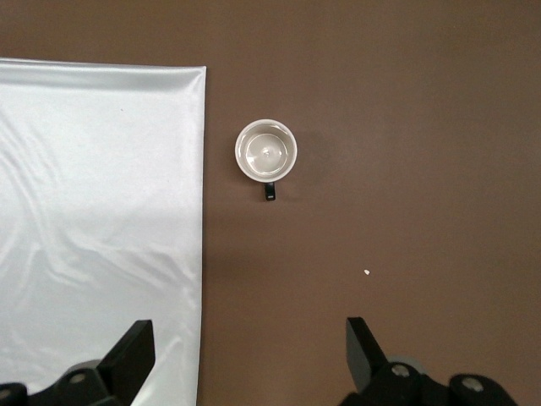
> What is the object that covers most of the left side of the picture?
A shiny, silvery-white cloth
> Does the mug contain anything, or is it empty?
The mug appears to be empty.
> How far away from the viewer does the small white crumb near column 366, row 271 sit? Use a full sentence.
Relative to the camera, the small white crumb near column 366, row 271 sits at a depth of 23.8 in.
> How far into the scene is point column 17, row 262, counting from the camera? Use a full sentence.
The distance from the camera to point column 17, row 262 comes out to 23.9 in.
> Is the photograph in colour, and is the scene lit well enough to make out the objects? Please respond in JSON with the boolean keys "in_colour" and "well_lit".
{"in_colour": true, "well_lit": true}
